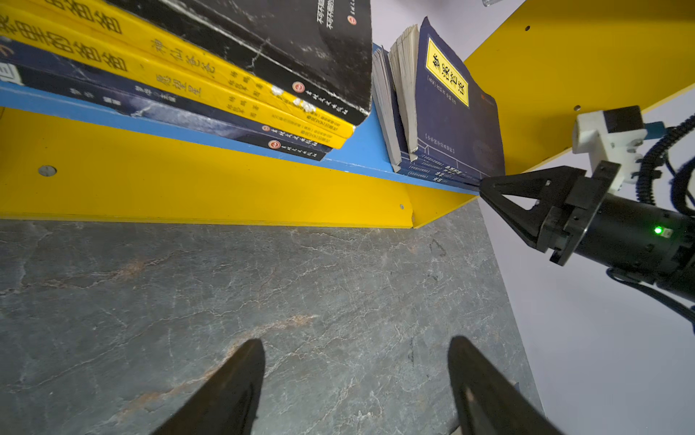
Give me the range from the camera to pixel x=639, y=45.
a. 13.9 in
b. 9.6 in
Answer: b
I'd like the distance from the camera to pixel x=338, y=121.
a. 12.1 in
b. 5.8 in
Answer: b
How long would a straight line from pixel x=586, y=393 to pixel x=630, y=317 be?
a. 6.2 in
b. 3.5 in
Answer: a
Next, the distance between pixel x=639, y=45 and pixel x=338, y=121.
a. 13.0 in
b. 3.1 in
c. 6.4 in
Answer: a
